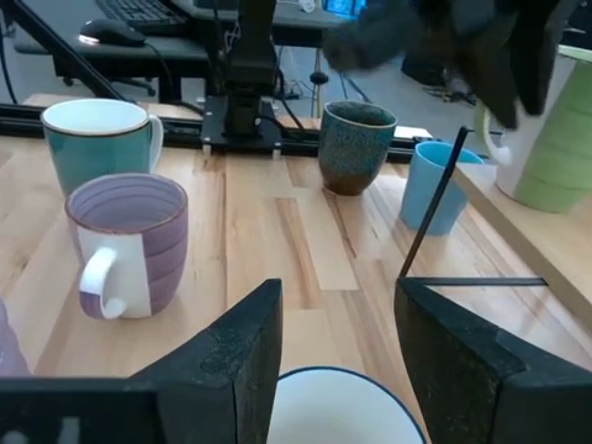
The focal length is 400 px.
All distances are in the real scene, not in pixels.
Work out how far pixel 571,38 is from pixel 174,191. 498.2 centimetres
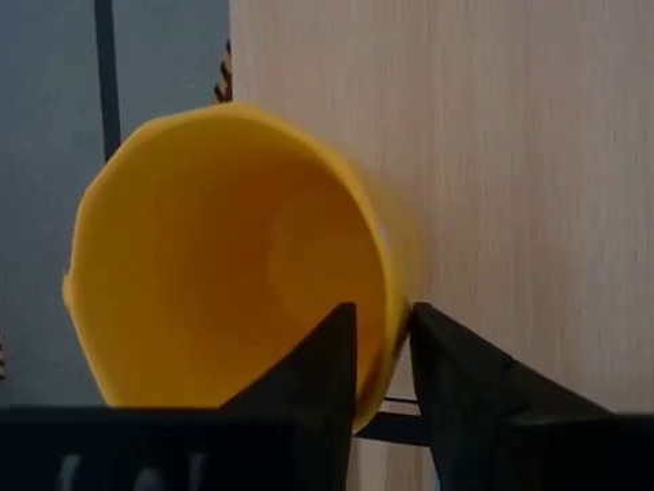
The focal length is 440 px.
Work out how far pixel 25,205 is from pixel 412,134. 170.6 centimetres
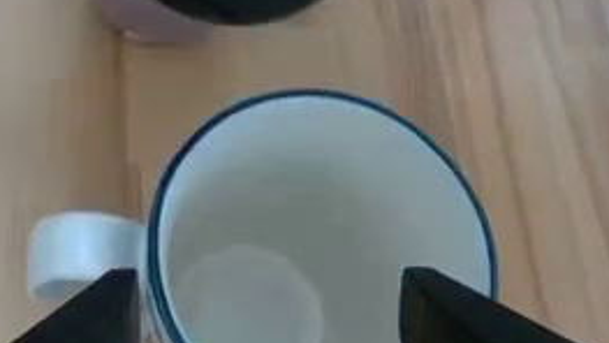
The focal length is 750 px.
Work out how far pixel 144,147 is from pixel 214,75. 4.4 centimetres
